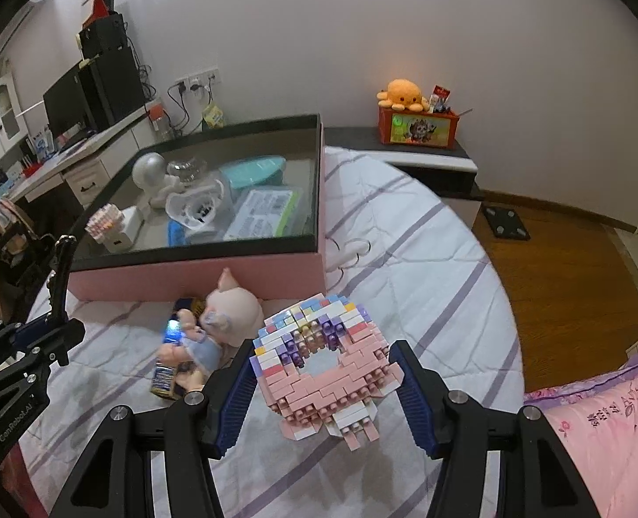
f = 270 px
Question: Could you estimate how far the spot at [184, 163] is from the camera? A rough figure will do.
Answer: About 321 millimeters from the camera.

Question: How far is the spot at [517, 224] located from the spot at [438, 258]? A rough figure will do.
Answer: Best guess: 1453 millimeters.

Question: is the spot at [517, 224] more distant from the lens than the spot at [438, 258]
Reply YES or NO.
Answer: YES.

Question: What's the z-distance of the spot at [363, 155] from the camera? A rough figure will do.
Answer: Depth: 331 millimeters.

